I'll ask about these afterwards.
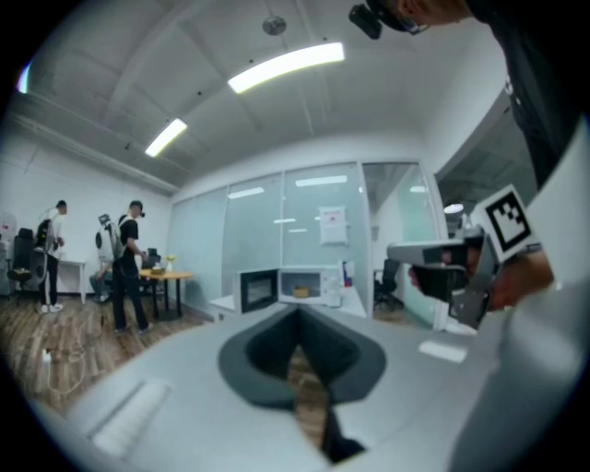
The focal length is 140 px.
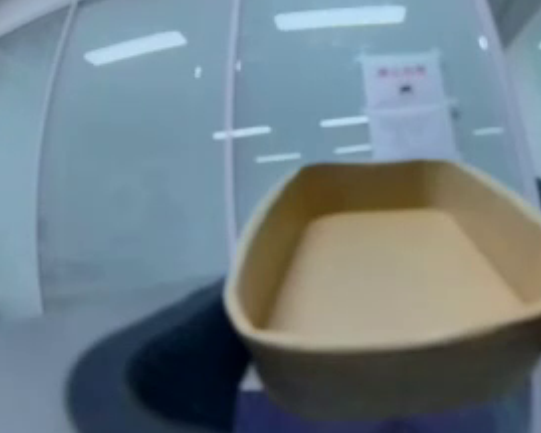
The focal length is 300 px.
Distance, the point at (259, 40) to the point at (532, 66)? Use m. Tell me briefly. Roughly 1.68m.
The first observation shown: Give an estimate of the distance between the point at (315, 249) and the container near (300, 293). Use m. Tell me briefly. Estimated: 0.84m.
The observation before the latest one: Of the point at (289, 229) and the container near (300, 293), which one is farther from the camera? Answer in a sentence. The point at (289, 229) is farther.
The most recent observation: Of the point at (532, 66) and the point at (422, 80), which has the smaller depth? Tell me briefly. The point at (422, 80), I think.
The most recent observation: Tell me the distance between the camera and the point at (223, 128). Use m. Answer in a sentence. The point at (223, 128) sits about 1.14m away.
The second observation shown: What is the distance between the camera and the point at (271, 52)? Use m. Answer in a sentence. I'd say 1.09m.
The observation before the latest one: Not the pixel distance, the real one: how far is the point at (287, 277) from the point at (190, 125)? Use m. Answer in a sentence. I'd say 3.40m.
